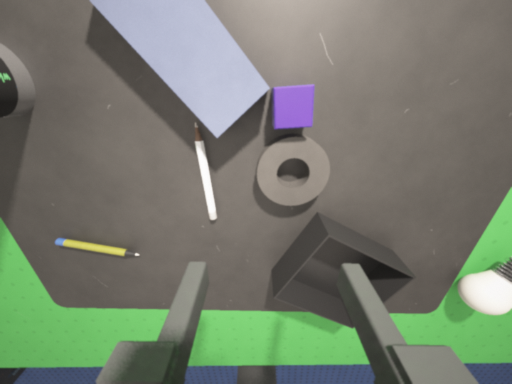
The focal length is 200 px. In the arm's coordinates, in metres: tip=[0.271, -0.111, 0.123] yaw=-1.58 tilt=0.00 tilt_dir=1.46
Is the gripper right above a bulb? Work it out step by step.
Bulb: pixel (488, 289)
Spot straight below the gripper: (266, 194)
Error right in the picture ≈ 0.269 m
Error up in the picture ≈ -0.117 m
Picture right, in the arm's axes = (cos(yaw), sin(yaw)) = (cos(-1.58), sin(-1.58)) = (-0.009, -1.000)
Picture up, in the arm's axes = (-sin(yaw), cos(yaw)) = (1.000, -0.009)
Move = error right * picture right + error up * picture up = 0.269 * (-0.009, -1.000) + (-0.117) * (1.000, -0.009) = (-0.119, -0.268) m
New position = tip + move = (0.271, -0.111) + (-0.119, -0.268) = (0.152, -0.379) m
Length of the move = sqrt((-0.119)^2 + (-0.268)^2) = 0.293 m
Lined up (within 0.02 m)? 0.293 >= 0.02, so no
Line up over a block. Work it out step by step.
Block: pixel (292, 107)
Spot straight below the gripper: (266, 194)
Error right in the picture ≈ 0.017 m
Error up in the picture ≈ 0.084 m
Picture right, in the arm's axes = (cos(yaw), sin(yaw)) = (cos(-1.58), sin(-1.58)) = (-0.009, -1.000)
Picture up, in the arm's axes = (-sin(yaw), cos(yaw)) = (1.000, -0.009)
Move = error right * picture right + error up * picture up = 0.017 * (-0.009, -1.000) + 0.084 * (1.000, -0.009) = (0.084, -0.018) m
New position = tip + move = (0.271, -0.111) + (0.084, -0.018) = (0.355, -0.129) m
Length of the move = sqrt(0.084^2 + (-0.018)^2) = 0.086 m
Lined up already (within 0.02 m)? 0.086 >= 0.02, so no
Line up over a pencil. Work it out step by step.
Pencil: pixel (205, 173)
Spot straight below the gripper: (266, 194)
Error right in the picture ≈ -0.064 m
Error up in the picture ≈ 0.018 m
Picture right, in the arm's axes = (cos(yaw), sin(yaw)) = (cos(-1.58), sin(-1.58)) = (-0.009, -1.000)
Picture up, in the arm's axes = (-sin(yaw), cos(yaw)) = (1.000, -0.009)
Move = error right * picture right + error up * picture up = -0.064 * (-0.009, -1.000) + 0.018 * (1.000, -0.009) = (0.019, 0.064) m
New position = tip + move = (0.271, -0.111) + (0.019, 0.064) = (0.290, -0.047) m
Length of the move = sqrt(0.019^2 + 0.064^2) = 0.067 m
Lined up already (within 0.02 m)? 0.067 >= 0.02, so no
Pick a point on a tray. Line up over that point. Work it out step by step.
Tray: pixel (326, 267)
Spot straight below the gripper: (266, 194)
Error right in the picture ≈ 0.083 m
Error up in the picture ≈ -0.115 m
Picture right, in the arm's axes = (cos(yaw), sin(yaw)) = (cos(-1.58), sin(-1.58)) = (-0.009, -1.000)
Picture up, in the arm's axes = (-sin(yaw), cos(yaw)) = (1.000, -0.009)
Move = error right * picture right + error up * picture up = 0.083 * (-0.009, -1.000) + (-0.115) * (1.000, -0.009) = (-0.116, -0.082) m
New position = tip + move = (0.271, -0.111) + (-0.116, -0.082) = (0.155, -0.193) m
Length of the move = sqrt((-0.116)^2 + (-0.082)^2) = 0.142 m
Lined up already (within 0.02 m)? 0.142 >= 0.02, so no
